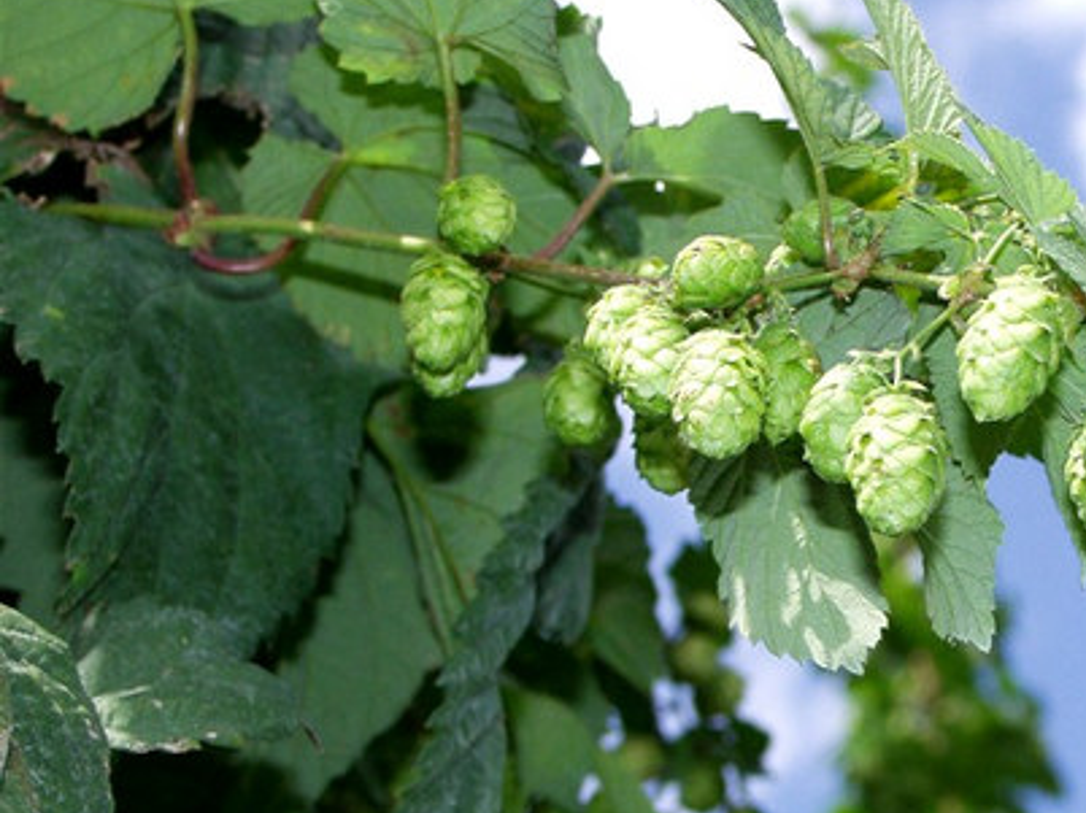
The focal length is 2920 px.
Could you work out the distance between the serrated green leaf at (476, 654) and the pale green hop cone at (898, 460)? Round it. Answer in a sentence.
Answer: It's about 18 centimeters.
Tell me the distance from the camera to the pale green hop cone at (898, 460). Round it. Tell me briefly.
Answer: 54 centimeters from the camera.
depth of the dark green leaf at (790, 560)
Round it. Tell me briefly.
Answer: Maybe 62 centimeters.
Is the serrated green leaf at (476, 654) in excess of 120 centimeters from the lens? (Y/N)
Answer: N.
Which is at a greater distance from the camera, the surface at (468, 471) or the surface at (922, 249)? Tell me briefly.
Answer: Probably the surface at (468, 471).
